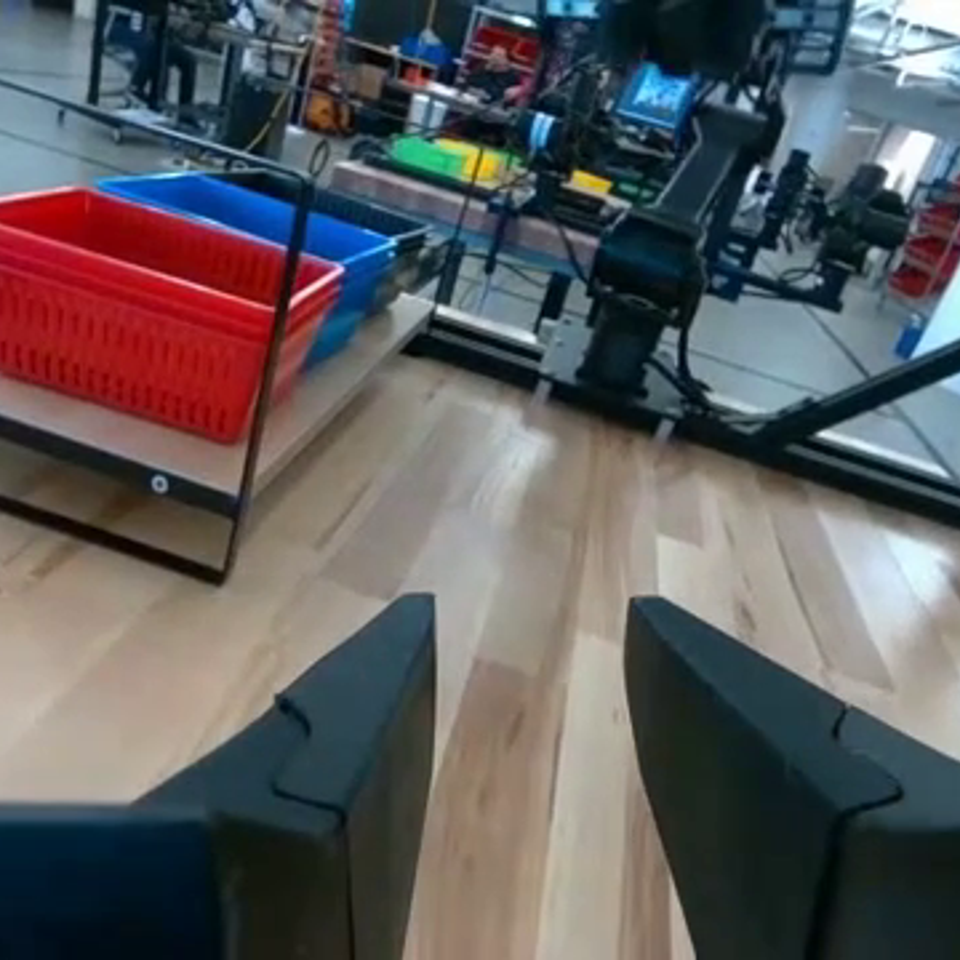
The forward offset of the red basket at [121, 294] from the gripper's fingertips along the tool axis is 282 mm.
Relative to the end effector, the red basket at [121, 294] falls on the left.
